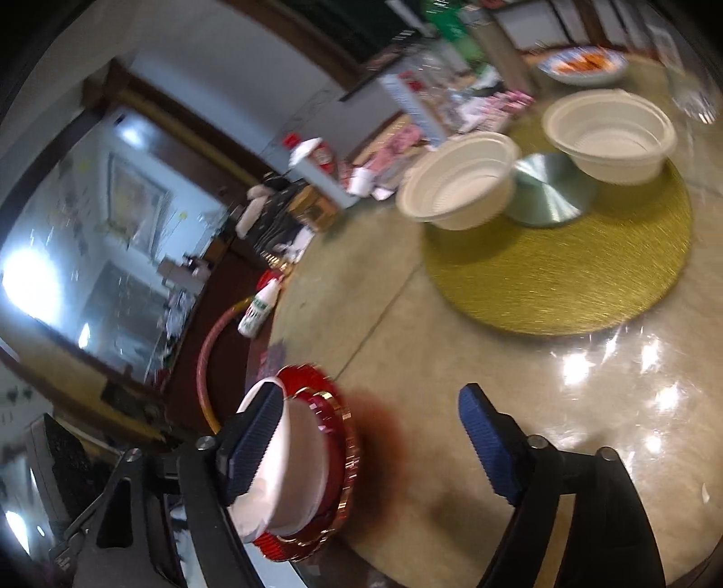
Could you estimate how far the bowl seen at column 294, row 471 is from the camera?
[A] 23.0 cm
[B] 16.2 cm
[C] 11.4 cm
B
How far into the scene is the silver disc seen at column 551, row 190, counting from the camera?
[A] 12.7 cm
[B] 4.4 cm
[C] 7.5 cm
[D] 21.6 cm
D
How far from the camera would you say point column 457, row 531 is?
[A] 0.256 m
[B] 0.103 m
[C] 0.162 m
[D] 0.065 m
C
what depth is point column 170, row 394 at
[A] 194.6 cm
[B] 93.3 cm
B
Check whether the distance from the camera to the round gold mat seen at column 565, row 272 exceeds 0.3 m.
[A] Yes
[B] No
B
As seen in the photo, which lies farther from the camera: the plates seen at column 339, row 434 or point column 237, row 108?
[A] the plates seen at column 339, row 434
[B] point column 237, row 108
B
